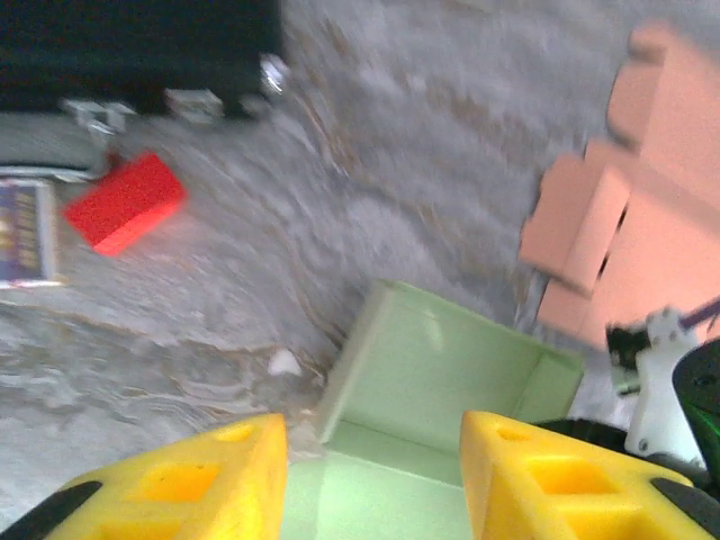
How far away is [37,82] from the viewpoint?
21.4 cm

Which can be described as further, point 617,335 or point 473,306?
point 473,306

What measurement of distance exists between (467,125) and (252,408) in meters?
0.270

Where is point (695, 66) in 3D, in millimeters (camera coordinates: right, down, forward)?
(322, -198, 425)

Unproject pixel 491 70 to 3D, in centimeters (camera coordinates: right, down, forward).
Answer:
(10.5, -16.7, 36.6)

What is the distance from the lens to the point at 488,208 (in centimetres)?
35.9

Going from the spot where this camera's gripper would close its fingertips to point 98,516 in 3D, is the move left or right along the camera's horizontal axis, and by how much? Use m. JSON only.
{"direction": "left", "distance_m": 0.036}

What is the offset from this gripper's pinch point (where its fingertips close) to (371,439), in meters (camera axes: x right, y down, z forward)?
(0.003, 0.080, 0.207)

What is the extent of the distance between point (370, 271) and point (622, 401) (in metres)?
0.266

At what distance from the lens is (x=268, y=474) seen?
0.078m

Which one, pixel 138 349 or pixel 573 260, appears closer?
pixel 138 349

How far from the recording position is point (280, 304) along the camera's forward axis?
0.302m

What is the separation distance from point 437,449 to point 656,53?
41.4 centimetres

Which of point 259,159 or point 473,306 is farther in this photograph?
point 473,306

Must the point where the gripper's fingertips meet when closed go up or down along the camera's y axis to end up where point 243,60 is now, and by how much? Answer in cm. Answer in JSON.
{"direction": "up", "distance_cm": 14.9}

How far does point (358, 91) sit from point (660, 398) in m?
0.273

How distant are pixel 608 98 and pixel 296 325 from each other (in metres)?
0.351

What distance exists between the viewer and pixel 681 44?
42.8cm

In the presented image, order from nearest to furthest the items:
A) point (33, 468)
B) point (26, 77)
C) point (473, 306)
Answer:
point (26, 77) < point (33, 468) < point (473, 306)

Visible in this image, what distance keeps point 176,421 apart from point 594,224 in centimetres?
34.9

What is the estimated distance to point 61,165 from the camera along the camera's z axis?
10.15 inches

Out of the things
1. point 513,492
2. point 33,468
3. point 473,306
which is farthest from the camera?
point 473,306

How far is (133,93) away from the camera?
23.5 cm

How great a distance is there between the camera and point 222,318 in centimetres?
29.0

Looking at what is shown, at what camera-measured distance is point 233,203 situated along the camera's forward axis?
0.969ft

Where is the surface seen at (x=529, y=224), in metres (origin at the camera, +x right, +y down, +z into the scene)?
(0.137, -0.039, 0.368)

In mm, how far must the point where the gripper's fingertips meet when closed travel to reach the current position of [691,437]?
201
